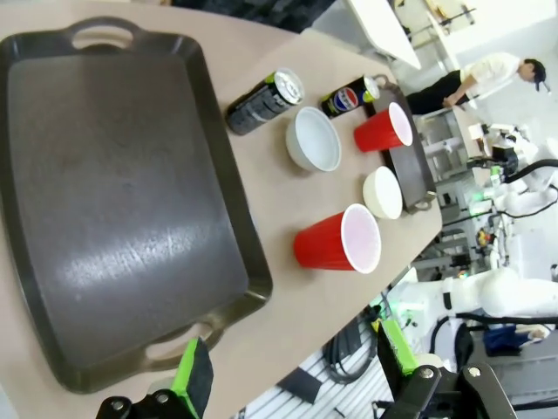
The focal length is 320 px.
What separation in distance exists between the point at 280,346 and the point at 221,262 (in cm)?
16.9

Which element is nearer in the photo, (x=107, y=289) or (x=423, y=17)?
(x=107, y=289)

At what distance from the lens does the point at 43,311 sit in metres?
0.239

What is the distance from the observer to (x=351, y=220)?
464mm

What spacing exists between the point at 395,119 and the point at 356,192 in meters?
0.191

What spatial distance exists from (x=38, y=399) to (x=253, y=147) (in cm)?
45.8

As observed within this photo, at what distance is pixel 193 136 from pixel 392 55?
3.823 ft

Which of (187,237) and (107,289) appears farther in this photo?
(187,237)

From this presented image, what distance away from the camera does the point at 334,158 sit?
562 millimetres

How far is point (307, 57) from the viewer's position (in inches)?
27.30

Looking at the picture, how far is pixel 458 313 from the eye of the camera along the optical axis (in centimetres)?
86.7

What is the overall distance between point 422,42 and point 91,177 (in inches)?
139.64

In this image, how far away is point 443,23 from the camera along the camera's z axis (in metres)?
2.610

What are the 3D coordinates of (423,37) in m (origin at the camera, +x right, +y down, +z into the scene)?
(1.619, -1.908, 2.744)

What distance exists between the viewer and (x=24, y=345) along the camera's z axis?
0.217m

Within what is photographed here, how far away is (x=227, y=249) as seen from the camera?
41.6cm

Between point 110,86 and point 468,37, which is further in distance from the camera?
point 468,37

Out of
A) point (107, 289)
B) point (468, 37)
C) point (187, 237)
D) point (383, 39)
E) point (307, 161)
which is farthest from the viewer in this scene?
point (468, 37)

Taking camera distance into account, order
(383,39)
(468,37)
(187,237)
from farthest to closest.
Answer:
(468,37)
(383,39)
(187,237)

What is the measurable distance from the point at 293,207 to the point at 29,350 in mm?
443

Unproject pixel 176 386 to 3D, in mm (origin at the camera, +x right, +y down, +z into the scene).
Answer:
(-32, 56, 92)

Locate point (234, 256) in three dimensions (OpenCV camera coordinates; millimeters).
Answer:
(-50, 54, 424)

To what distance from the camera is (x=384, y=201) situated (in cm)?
69.3
